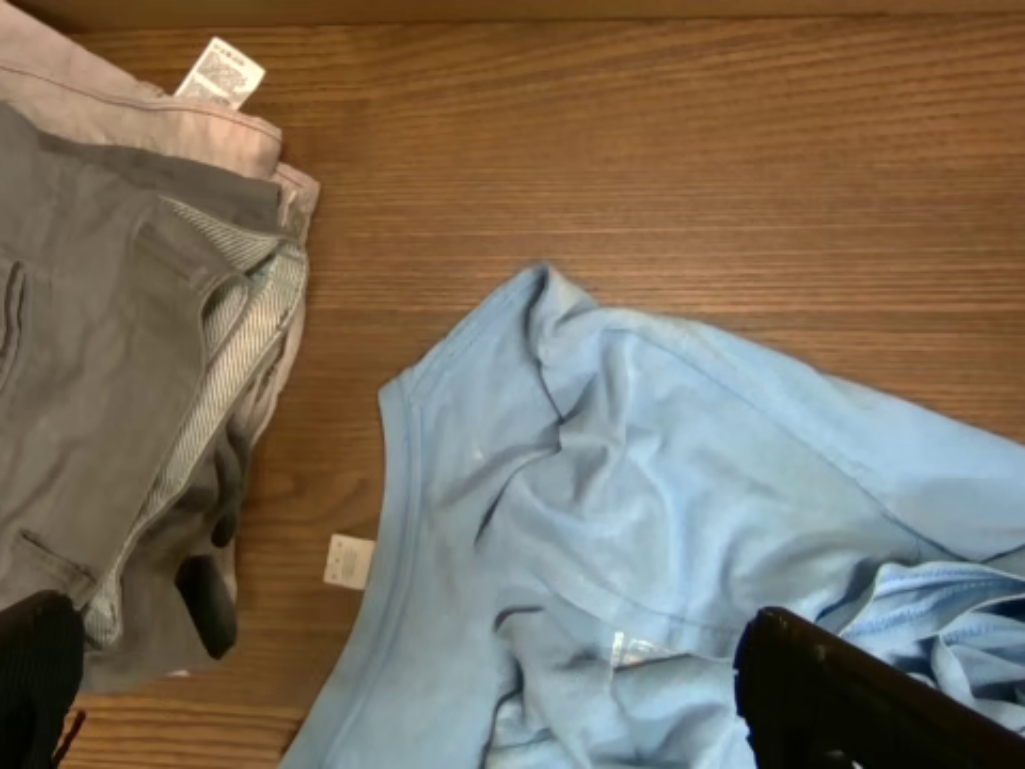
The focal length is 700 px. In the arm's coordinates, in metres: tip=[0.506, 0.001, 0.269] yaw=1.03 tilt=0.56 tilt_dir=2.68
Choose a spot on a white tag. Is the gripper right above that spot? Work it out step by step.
White tag: pixel (225, 77)
Going straight down, the gripper lands at: (438, 505)
Gap right in the picture ≈ -0.122 m
Gap up in the picture ≈ 0.240 m
Picture right, in the arm's axes = (cos(yaw), sin(yaw)) = (cos(1.03), sin(1.03)) = (0.515, 0.857)
Picture up, in the arm's axes = (-sin(yaw), cos(yaw)) = (-0.857, 0.515)
Move = gap right * picture right + gap up * picture up = -0.122 * (0.515, 0.857) + 0.240 * (-0.857, 0.515) = (-0.269, 0.019) m
Target = tip + move = (0.506, 0.001) + (-0.269, 0.019) = (0.237, 0.020) m
Length of the move = sqrt((-0.269)^2 + 0.019^2) = 0.270 m
Lined up (within 0.02 m)? 0.270 >= 0.02, so no
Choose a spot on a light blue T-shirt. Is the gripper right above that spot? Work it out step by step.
Light blue T-shirt: pixel (652, 483)
Going straight down, the gripper lands at: (438, 505)
Gap right in the picture ≈ 0.109 m
Gap up in the picture ≈ 0.013 m
Picture right, in the arm's axes = (cos(yaw), sin(yaw)) = (cos(1.03), sin(1.03)) = (0.515, 0.857)
Picture up, in the arm's axes = (-sin(yaw), cos(yaw)) = (-0.857, 0.515)
Move = gap right * picture right + gap up * picture up = 0.109 * (0.515, 0.857) + 0.013 * (-0.857, 0.515) = (0.045, 0.100) m
Target = tip + move = (0.506, 0.001) + (0.045, 0.100) = (0.551, 0.101) m
Length of the move = sqrt(0.045^2 + 0.100^2) = 0.110 m
Lined up (within 0.02 m)? 0.110 >= 0.02, so no
